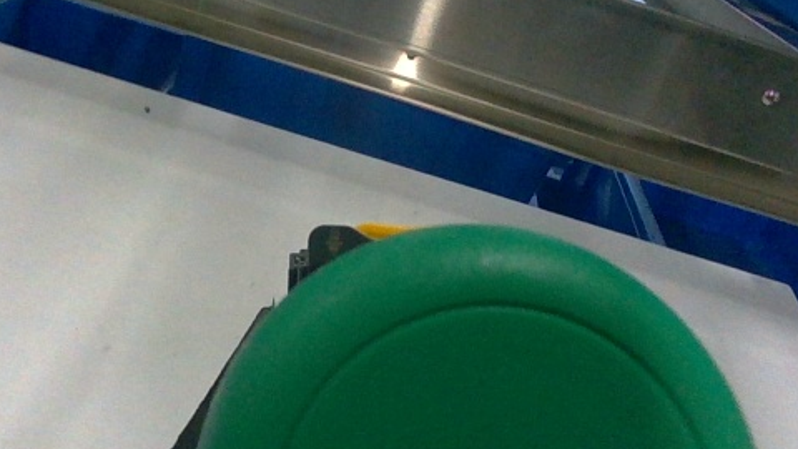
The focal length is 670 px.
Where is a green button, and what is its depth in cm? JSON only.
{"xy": [482, 419], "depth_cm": 6.2}
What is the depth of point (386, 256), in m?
0.067
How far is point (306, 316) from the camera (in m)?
0.066
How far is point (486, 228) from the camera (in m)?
0.070
